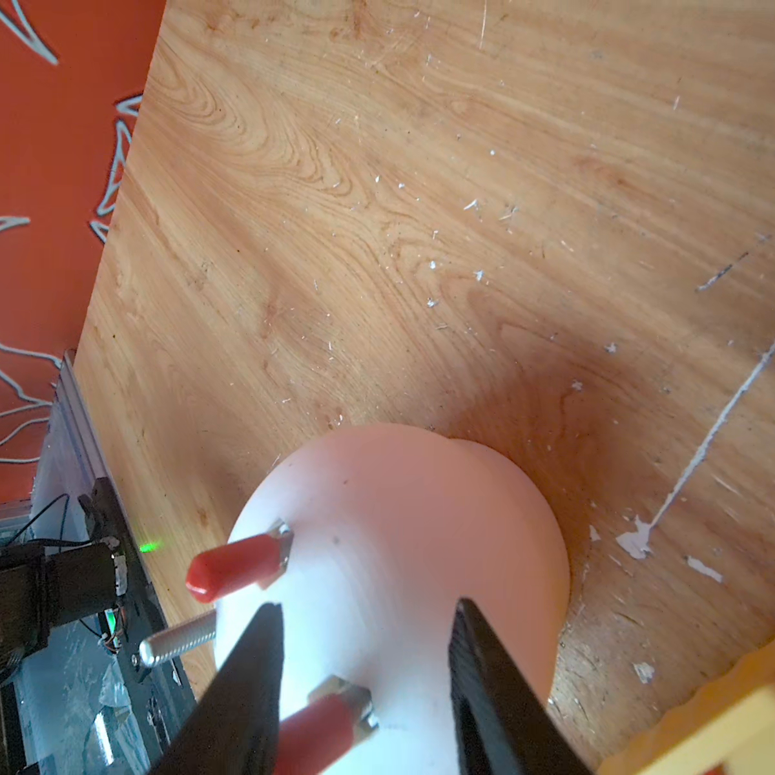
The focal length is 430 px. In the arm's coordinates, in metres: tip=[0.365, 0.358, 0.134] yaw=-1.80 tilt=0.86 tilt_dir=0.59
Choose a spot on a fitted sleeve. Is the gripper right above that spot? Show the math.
Fitted sleeve: pixel (318, 731)
Spot straight below the gripper: (425, 595)
Offset right in the picture ≈ -0.008 m
Offset up in the picture ≈ -0.020 m
Picture right, in the arm's axes = (cos(yaw), sin(yaw)) = (cos(-1.80), sin(-1.80)) = (-0.227, -0.974)
Picture up, in the arm's axes = (-sin(yaw), cos(yaw)) = (0.974, -0.227)
Move = offset right × picture right + offset up × picture up = -0.008 × (-0.227, -0.974) + (-0.020) × (0.974, -0.227) = (-0.018, 0.012) m
New position = tip + move = (0.365, 0.358) + (-0.018, 0.012) = (0.347, 0.370) m
Distance to move = √((-0.018)² + 0.012²) = 0.022 m
Lined up (within 0.02 m)? 0.022 ≥ 0.02, so no
